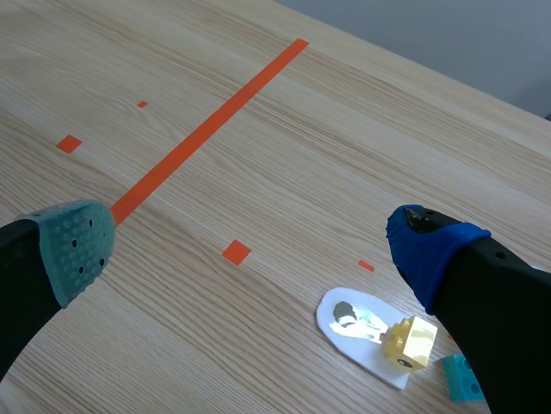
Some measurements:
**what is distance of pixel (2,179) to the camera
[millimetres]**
~322 millimetres

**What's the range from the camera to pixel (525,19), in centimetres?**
~104.9 centimetres

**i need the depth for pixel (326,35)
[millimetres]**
~504 millimetres

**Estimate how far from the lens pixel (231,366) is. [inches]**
~10.2 inches

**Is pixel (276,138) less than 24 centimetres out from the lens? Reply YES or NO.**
NO

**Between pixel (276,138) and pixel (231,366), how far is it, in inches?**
~9.4 inches

